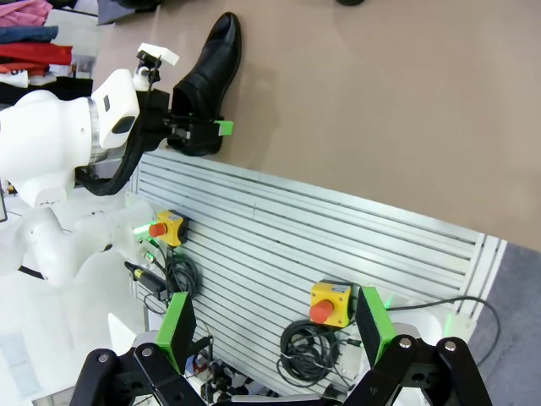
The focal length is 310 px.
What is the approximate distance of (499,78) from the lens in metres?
0.296

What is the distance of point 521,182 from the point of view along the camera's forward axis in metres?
0.304

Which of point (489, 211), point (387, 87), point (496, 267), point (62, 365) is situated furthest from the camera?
point (62, 365)

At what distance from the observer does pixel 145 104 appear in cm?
33.9

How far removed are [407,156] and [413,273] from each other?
0.255 metres

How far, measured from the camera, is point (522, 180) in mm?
302

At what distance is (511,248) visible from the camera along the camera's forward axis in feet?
3.188

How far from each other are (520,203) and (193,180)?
2.416 feet

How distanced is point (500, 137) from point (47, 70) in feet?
7.182

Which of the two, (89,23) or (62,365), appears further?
(89,23)

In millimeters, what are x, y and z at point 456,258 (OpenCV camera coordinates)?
(336, 90, 483)

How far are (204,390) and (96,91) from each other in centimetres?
82.1

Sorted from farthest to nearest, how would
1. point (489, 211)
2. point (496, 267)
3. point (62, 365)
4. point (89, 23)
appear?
point (89, 23), point (62, 365), point (496, 267), point (489, 211)

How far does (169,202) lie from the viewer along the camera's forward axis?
88.3 cm

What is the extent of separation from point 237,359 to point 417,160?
736 millimetres

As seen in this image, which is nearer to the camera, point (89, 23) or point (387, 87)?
point (387, 87)

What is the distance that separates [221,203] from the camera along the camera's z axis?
76.9cm

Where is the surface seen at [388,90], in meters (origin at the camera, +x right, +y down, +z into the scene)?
(0.164, -0.166, 0.386)

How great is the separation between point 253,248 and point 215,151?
0.273 m

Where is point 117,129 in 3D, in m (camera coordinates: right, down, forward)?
(-0.174, -0.090, 0.313)

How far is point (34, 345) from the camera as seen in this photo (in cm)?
86.2

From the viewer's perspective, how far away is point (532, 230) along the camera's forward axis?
0.988ft
